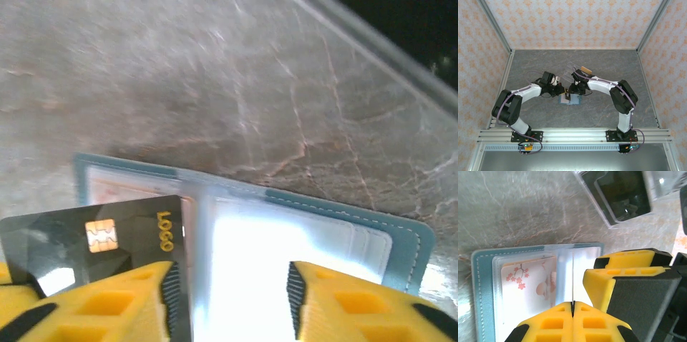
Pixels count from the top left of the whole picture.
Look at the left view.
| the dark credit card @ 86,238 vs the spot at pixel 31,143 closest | The dark credit card @ 86,238 |
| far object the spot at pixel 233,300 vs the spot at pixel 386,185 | The spot at pixel 233,300 |
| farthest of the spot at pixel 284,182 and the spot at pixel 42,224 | The spot at pixel 284,182 |
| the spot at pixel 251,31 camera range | 3.9 in |
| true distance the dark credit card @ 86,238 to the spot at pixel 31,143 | 4.7 in |
